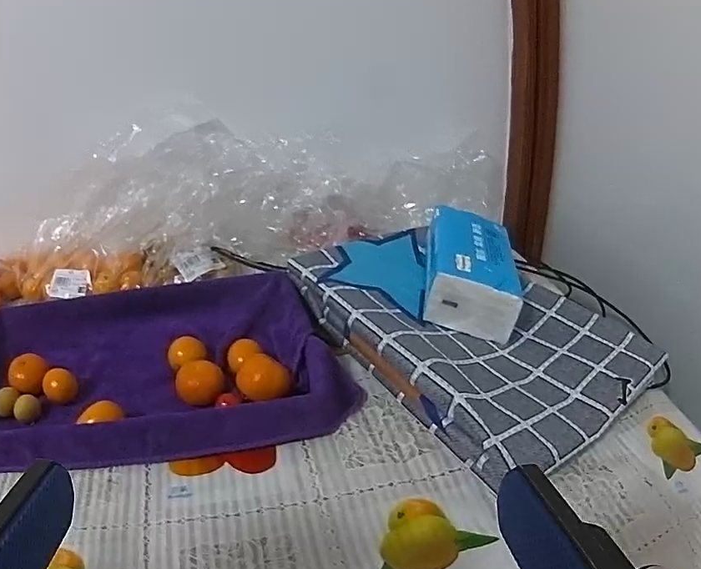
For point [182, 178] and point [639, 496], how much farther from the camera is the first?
29.7 centimeters.
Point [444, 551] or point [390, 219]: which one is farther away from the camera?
Point [390, 219].
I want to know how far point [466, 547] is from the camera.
29.9 centimeters.
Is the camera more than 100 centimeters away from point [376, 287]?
No.
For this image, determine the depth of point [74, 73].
54.5 centimeters.
